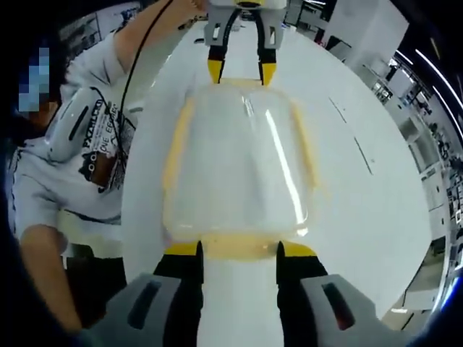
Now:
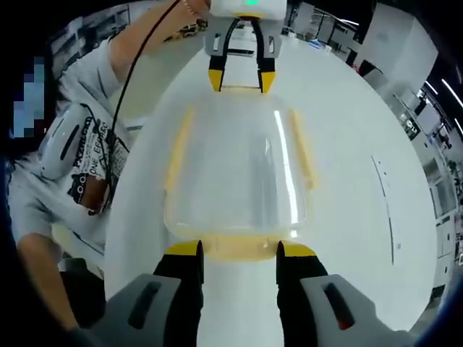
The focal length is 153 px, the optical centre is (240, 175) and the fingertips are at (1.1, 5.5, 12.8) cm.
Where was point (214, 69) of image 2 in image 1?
[213, 59]
